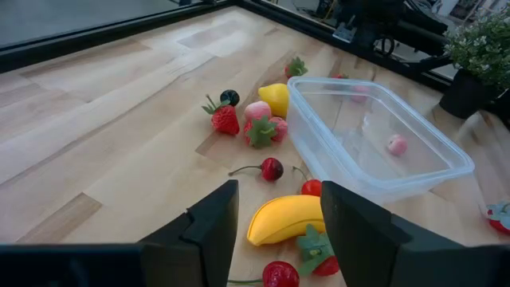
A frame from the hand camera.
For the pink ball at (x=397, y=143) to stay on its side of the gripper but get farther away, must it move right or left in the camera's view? Right
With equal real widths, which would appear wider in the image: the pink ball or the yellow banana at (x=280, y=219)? The yellow banana
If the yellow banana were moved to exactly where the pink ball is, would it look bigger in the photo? No
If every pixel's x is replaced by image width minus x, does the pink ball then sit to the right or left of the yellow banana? Left
